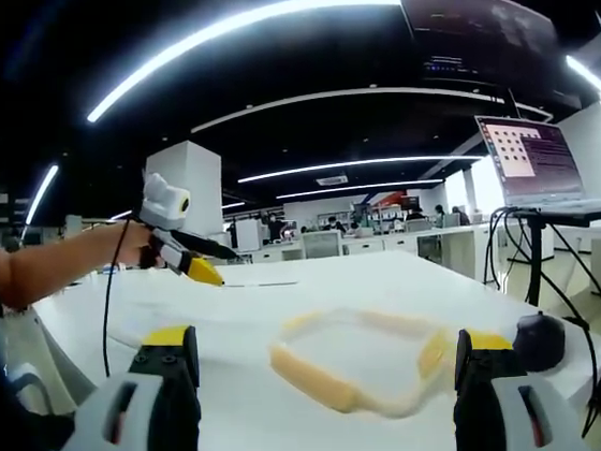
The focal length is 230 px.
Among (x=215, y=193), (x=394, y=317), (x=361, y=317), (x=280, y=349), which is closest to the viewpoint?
(x=280, y=349)

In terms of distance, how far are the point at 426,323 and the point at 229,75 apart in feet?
9.253

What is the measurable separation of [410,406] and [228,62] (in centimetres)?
275.6

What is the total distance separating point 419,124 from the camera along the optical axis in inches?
130.79

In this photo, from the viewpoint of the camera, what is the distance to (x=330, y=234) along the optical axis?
2405 millimetres

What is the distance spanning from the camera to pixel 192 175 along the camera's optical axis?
329.3 centimetres

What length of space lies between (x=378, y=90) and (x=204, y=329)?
301.9cm

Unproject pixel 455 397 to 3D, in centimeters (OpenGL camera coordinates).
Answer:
(11.6, -13.5, -10.6)

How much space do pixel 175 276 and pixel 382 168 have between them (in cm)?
504.6

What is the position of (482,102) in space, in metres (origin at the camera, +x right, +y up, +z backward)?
(2.821, 2.052, -2.354)

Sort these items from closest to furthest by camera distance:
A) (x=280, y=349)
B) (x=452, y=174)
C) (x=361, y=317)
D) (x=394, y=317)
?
(x=280, y=349) < (x=394, y=317) < (x=361, y=317) < (x=452, y=174)

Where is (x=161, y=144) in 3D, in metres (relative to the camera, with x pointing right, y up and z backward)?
(-2.419, 1.390, -3.195)

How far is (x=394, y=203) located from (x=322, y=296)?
16.790ft

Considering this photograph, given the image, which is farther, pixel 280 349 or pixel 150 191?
pixel 150 191

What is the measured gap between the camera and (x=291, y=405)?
14.8 centimetres

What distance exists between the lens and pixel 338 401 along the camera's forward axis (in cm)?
14.2

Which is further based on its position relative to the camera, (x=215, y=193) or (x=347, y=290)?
(x=215, y=193)

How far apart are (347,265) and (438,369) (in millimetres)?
753

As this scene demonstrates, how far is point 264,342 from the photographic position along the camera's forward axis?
28.6 cm

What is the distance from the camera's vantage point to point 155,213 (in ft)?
0.949

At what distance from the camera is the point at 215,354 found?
0.816ft

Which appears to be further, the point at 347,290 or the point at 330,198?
the point at 330,198

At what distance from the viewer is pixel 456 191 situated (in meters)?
4.793
